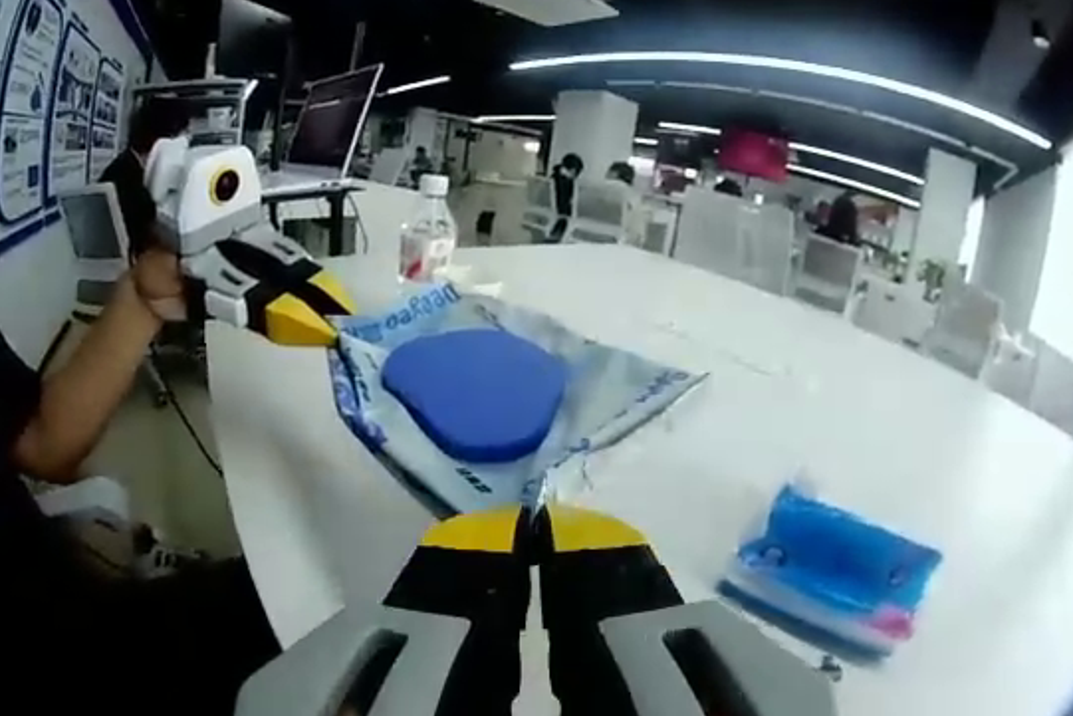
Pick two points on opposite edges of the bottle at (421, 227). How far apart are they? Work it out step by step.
True span ≈ 5.7 cm
Edge pixels: (403, 227), (455, 229)
Span in the image = sqrt((455 - 403)^2 + (229 - 227)^2) = 52 px
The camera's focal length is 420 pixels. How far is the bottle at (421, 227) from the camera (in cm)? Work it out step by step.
Distance from the camera = focal length * true span / span in the image = 420 * 5.7 / 52 = 46.0 cm
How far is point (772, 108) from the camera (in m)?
4.010
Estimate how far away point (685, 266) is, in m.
1.138
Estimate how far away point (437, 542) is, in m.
0.085
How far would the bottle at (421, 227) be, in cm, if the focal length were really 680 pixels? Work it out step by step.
Distance from the camera = focal length * true span / span in the image = 680 * 5.7 / 52 = 74.5 cm
